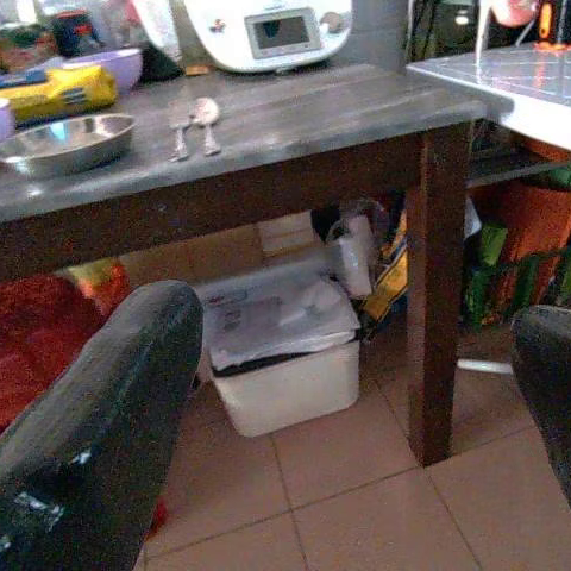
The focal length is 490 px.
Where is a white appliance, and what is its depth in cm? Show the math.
Location: (246, 36)
Edges: (199, 36), (347, 36)
Size in pixels = 347 − 199 = 148 px
Real size ≈ 25.6 cm
Distance from the camera = focal length × real size ÷ size in pixels = 490 × 25.6 ÷ 148 = 84.8 cm
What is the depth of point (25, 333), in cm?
73.1
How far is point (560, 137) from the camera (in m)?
0.54
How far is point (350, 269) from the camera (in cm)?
110.8
